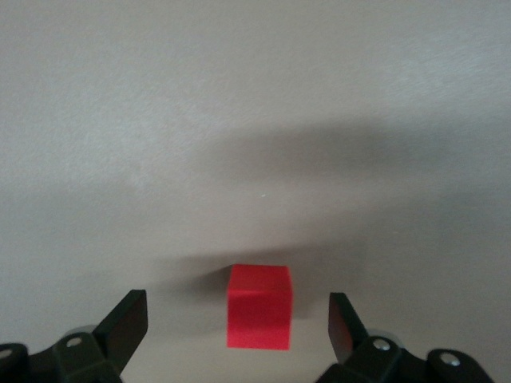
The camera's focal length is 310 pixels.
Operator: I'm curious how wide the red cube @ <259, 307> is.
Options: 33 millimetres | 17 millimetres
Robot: 33 millimetres
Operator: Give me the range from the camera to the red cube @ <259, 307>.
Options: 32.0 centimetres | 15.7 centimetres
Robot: 15.7 centimetres
